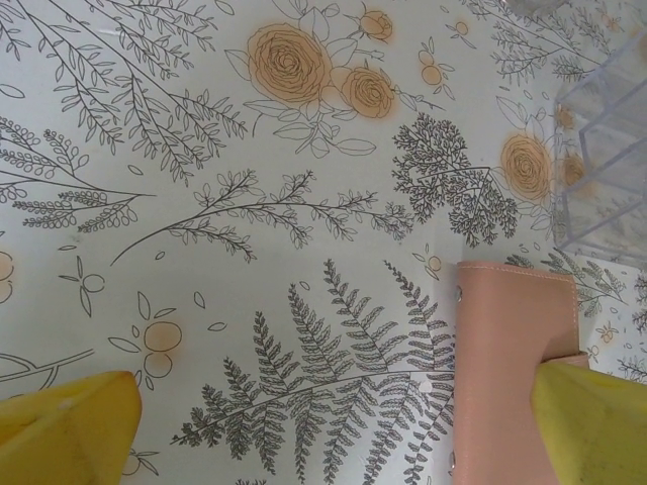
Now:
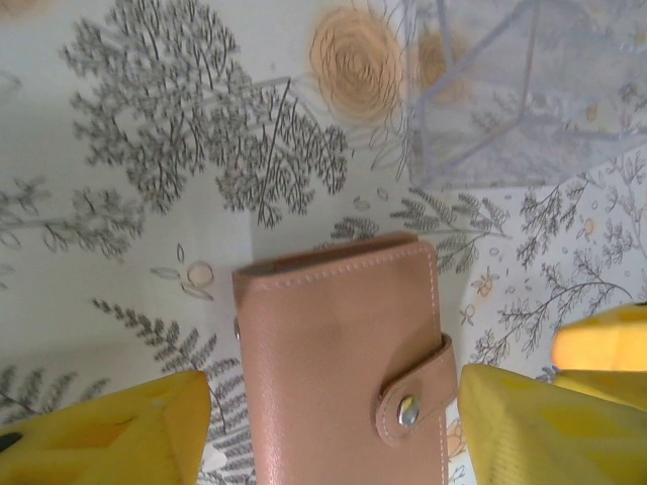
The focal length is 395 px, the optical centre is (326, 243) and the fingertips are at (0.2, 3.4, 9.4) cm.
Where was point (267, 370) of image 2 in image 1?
[481, 315]
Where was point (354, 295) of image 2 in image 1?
[529, 291]
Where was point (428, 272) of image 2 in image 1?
[571, 296]
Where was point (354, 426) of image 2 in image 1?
[524, 377]
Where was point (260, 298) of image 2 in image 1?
[481, 272]
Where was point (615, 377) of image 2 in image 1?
out of view
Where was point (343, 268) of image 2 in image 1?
[523, 272]
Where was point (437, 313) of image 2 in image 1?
[577, 328]
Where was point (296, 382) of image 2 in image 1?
[495, 331]
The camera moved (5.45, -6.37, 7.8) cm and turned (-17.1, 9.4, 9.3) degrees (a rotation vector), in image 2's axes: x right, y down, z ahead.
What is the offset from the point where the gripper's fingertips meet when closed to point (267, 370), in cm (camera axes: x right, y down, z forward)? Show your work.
Same point in image 1: (481, 315)
Lens distortion: small
Without the rotation = (481, 315) rotated by (17.1, -9.4, -9.3) degrees = (410, 176)
Parallax in y = 176 − 370 = -194 px
Pixels from centre = 176 − 243 = -67 px
Depth = (focal length × move down − pixels from centre × move ahead) ÷ parallax = (395 × (-6.37) − (-67) × 7.8) ÷ (-194) = (-2516.15 − (-522.6)) ÷ (-194) = -1993.55 ÷ (-194) = 10.3 cm
Right of the camera = (x − centre x) × depth ÷ focal length = (267 − 326) × 10.3 ÷ 395 = -1.5 cm
Down from the camera = (y − centre y) × depth ÷ focal length = (370 − 243) × 10.3 ÷ 395 = 3.3 cm
Offset = (right, down, depth) − fingertips = (-1.5, 3.3, 10.3) − (0.2, 3.4, 9.4) = (-1.7, -0.1, 0.9) cm
If I closed now, would that point be between the fingertips? maybe
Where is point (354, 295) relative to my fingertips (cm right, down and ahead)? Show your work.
Same point in image 1: (529, 291)
Lens distortion: small
Without the rotation = (529, 291) rotated by (17.1, -9.4, -9.3) degrees = (451, 146)
Parallax in y = 146 − 295 = -149 px
Pixels from centre = 146 − 243 = -97 px
Depth = (focal length × move down − pixels from centre × move ahead) ÷ parallax = (395 × (-6.37) − (-97) × 7.8) ÷ (-149) = (-2516.15 − (-756.6)) ÷ (-149) = -1759.55 ÷ (-149) = 11.8 cm
Right of the camera = (x − centre x) × depth ÷ focal length = (354 − 326) × 11.8 ÷ 395 = 0.8 cm
Down from the camera = (y − centre y) × depth ÷ focal length = (295 − 243) × 11.8 ÷ 395 = 1.6 cm
Offset = (right, down, depth) − fingertips = (0.8, 1.6, 11.8) − (0.2, 3.4, 9.4) = (0.6, -1.8, 2.4) cm
If I closed now, would that point be between the fingertips? no
